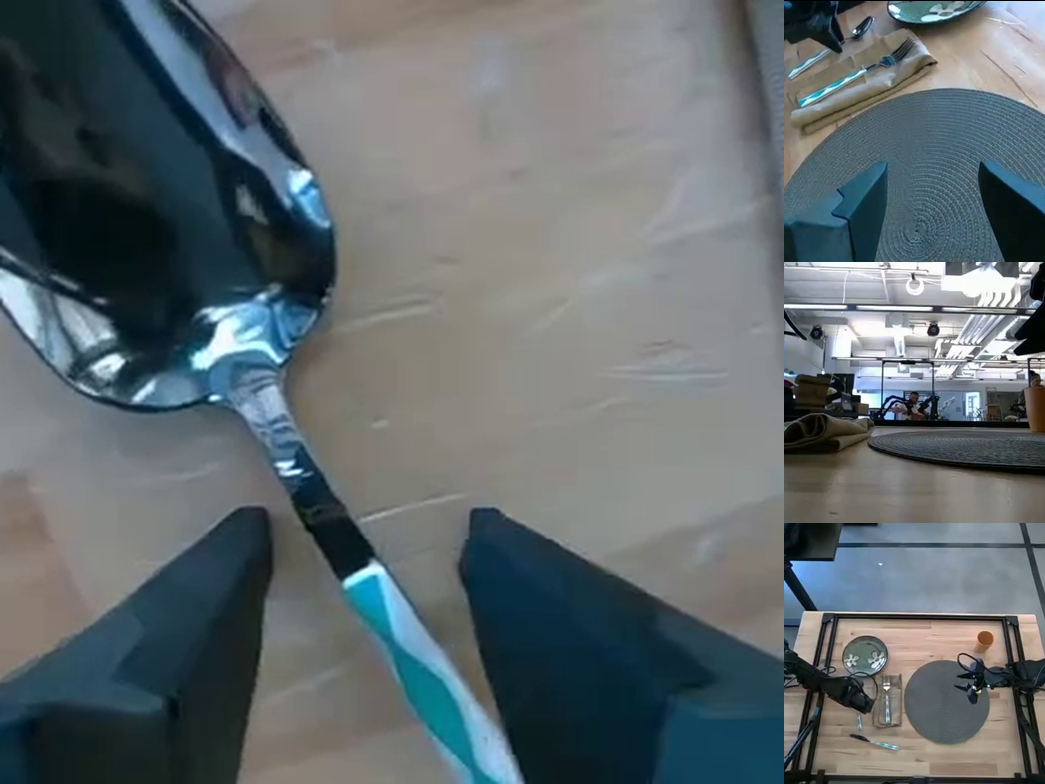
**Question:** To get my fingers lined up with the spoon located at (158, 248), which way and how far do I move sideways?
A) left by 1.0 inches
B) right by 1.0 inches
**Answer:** A

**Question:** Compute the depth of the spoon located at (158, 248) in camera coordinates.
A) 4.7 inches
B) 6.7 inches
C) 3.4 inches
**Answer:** C

